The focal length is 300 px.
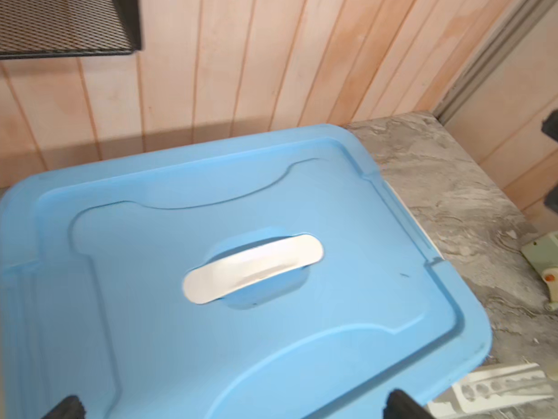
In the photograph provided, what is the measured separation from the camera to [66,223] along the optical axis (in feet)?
0.648

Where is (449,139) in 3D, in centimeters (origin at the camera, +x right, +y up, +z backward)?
(36.9, 14.1, -75.9)

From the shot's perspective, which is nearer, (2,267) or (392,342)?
(2,267)

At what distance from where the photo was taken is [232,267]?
217 millimetres

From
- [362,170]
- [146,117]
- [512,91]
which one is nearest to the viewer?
[362,170]

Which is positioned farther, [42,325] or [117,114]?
[117,114]

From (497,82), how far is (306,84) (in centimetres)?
45.8

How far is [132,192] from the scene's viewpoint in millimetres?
229

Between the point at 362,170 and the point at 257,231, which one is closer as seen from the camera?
the point at 257,231

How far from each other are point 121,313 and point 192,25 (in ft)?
1.074

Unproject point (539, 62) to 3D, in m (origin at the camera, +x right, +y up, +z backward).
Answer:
(0.483, 0.254, -0.685)

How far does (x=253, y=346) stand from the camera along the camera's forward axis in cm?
19.2

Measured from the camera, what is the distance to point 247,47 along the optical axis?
1.404 ft

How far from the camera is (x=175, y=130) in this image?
0.458 metres

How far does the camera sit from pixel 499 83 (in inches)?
29.05

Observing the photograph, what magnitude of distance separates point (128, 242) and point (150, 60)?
0.842ft

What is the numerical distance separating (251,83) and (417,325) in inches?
14.82

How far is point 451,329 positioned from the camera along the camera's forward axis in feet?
0.837

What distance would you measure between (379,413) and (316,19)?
0.450m

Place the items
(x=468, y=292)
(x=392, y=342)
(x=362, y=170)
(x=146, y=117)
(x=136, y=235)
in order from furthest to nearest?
(x=146, y=117) → (x=362, y=170) → (x=468, y=292) → (x=392, y=342) → (x=136, y=235)

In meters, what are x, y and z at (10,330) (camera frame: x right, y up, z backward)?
(-0.159, -0.066, -0.153)

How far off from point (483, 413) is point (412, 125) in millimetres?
530

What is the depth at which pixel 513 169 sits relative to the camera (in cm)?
74.8
